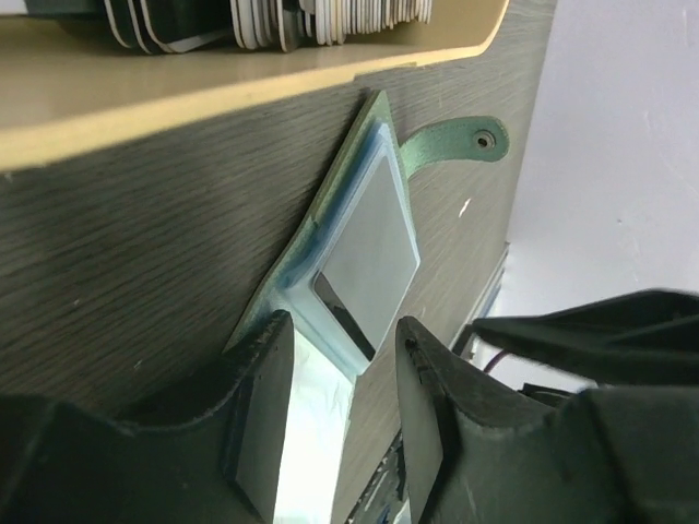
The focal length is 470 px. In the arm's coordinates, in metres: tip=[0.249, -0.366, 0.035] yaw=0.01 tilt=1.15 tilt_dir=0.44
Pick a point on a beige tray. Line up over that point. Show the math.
Beige tray: at (55, 104)
Where the gripper would land: (311, 313)
Offset right in the picture ≈ -0.087 m
Offset up in the picture ≈ 0.079 m
Picture right, in the arm's axes = (cos(yaw), sin(yaw)) = (cos(0.01), sin(0.01)) = (1.000, 0.010)
Picture up, in the arm's axes = (-sin(yaw), cos(yaw)) = (-0.010, 1.000)
Move = offset right × picture right + offset up × picture up = -0.087 × (1.000, 0.010) + 0.079 × (-0.010, 1.000) = (-0.088, 0.078) m
Target = tip + move = (0.249, -0.366) + (-0.088, 0.078) = (0.161, -0.288) m
Length of the move = √((-0.088)² + 0.078²) = 0.118 m
Lined up already (within 0.02 m)? 0.118 ≥ 0.02, so no
